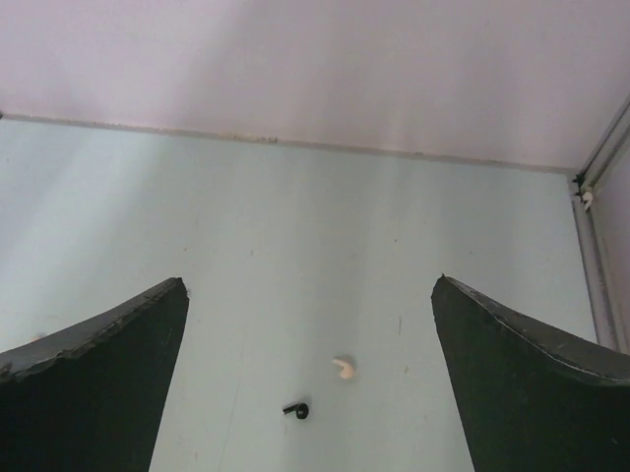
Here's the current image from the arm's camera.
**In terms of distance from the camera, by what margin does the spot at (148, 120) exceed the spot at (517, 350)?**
28.9 inches

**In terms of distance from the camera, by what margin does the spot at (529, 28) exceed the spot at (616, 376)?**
19.1 inches

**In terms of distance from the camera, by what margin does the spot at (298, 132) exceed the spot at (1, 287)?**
5.5 inches

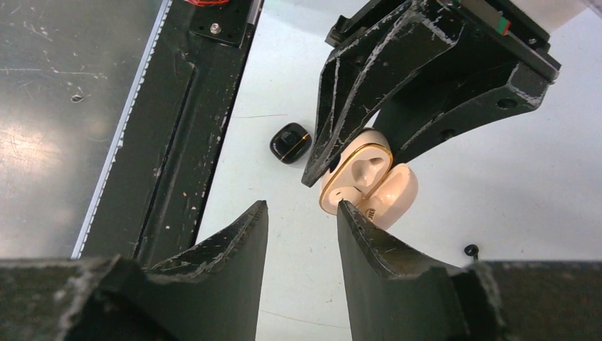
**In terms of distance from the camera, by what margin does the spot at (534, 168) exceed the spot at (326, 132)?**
10.9 inches

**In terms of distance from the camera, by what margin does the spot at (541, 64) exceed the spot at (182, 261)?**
1.8 inches

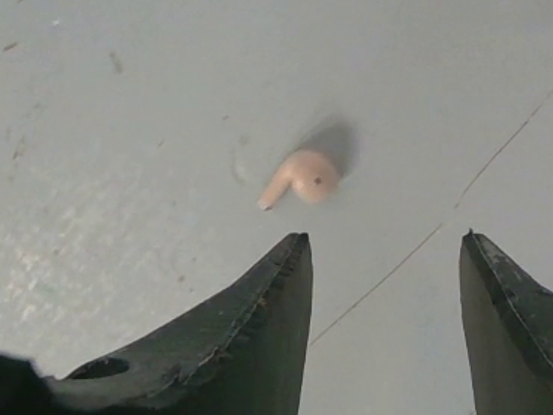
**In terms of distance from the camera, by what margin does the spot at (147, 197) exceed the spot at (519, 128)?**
1.9 inches

